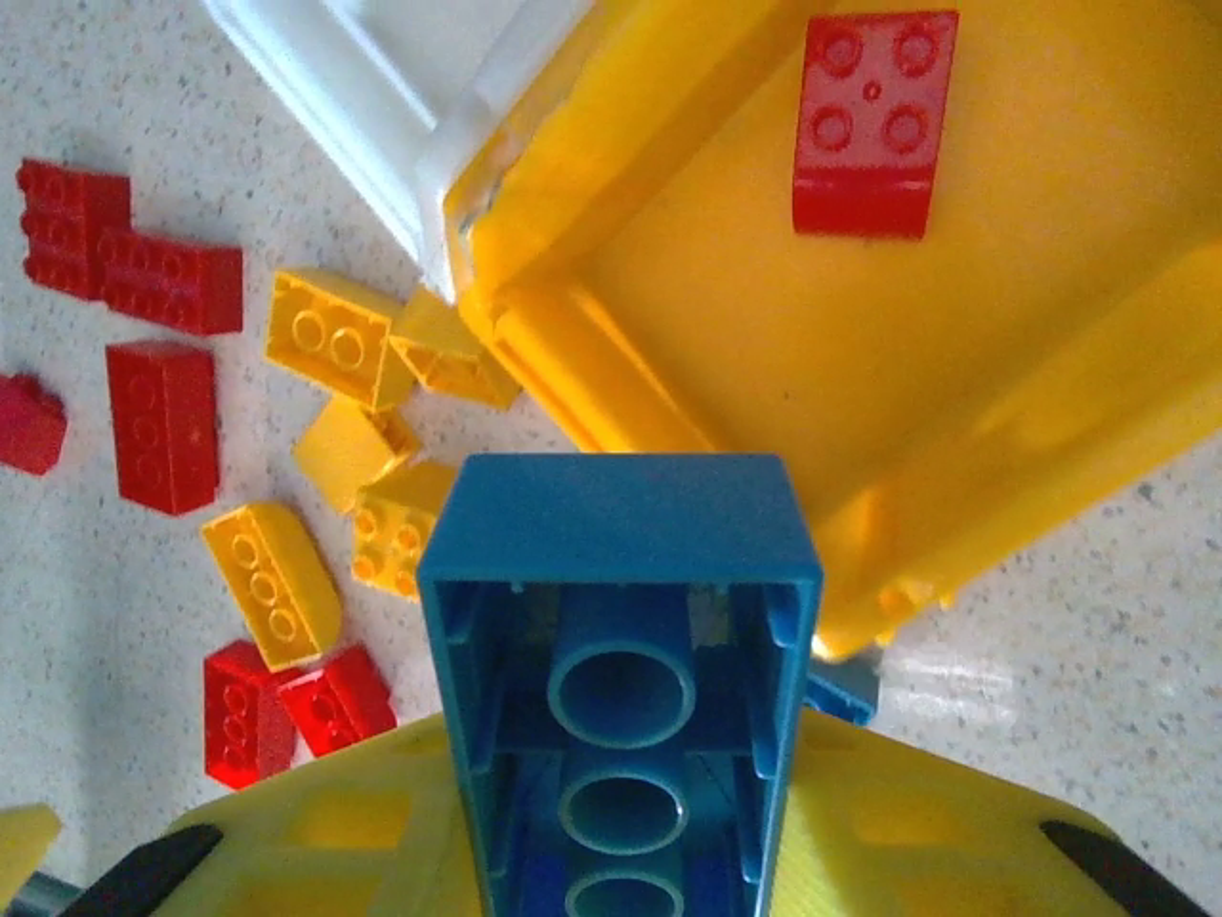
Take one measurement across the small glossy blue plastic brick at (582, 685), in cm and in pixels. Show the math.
Real span ≈ 3.0 cm
Opposite edges: (440, 685), (804, 685)
Span in pixels = 804 - 440 = 364 px
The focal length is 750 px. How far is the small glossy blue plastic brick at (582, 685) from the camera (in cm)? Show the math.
Depth = focal length * real span / span in pixels = 750 * 3.0 / 364 = 6.2 cm
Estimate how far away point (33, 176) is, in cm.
27.2
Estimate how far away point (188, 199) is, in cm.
27.6
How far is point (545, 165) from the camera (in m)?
0.150
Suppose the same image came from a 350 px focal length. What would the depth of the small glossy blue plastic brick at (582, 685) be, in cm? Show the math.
Depth = focal length * real span / span in pixels = 350 * 3.0 / 364 = 2.9 cm
